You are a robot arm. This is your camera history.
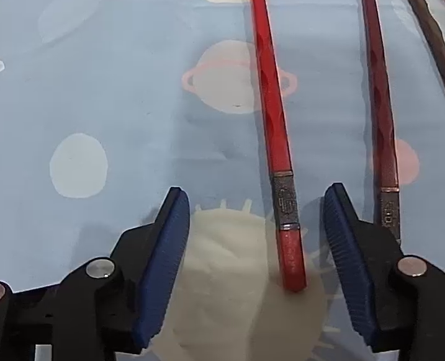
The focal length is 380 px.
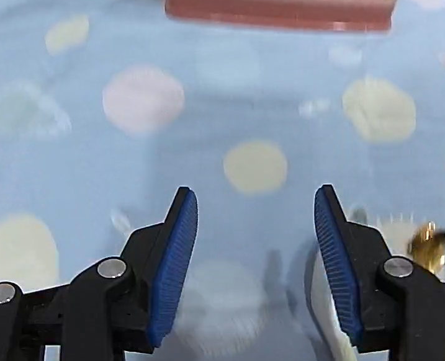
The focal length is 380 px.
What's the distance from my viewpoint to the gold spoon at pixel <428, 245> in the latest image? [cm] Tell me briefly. Looks like 18.9 cm.
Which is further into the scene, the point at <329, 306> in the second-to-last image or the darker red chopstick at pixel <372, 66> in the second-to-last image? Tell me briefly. It's the darker red chopstick at pixel <372, 66> in the second-to-last image.
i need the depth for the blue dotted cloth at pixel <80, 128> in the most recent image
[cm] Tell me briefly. Close to 21.4 cm.
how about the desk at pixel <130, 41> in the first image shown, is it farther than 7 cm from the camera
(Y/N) Y
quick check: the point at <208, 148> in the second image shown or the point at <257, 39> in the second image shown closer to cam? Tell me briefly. The point at <208, 148> in the second image shown is in front.
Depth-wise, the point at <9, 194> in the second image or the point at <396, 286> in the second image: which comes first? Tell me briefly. The point at <396, 286> in the second image is closest.
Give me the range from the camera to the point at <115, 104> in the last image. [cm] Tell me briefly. Around 22.3 cm.
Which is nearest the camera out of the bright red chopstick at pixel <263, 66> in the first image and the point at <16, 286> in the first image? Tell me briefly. The nearer one is the point at <16, 286> in the first image.
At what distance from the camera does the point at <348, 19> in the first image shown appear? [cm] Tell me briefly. About 15.3 cm from the camera.
